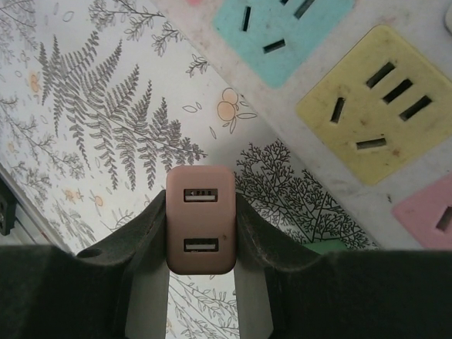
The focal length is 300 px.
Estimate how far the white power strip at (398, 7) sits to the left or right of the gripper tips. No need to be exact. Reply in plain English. Relative to the jaws, the side-to-side position of the white power strip at (398, 7) is 50 mm to the right.
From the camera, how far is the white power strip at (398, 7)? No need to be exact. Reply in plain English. From the viewpoint of this photo, the white power strip at (398, 7) is 75 mm away.
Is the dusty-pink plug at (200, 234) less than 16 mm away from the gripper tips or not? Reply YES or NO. NO
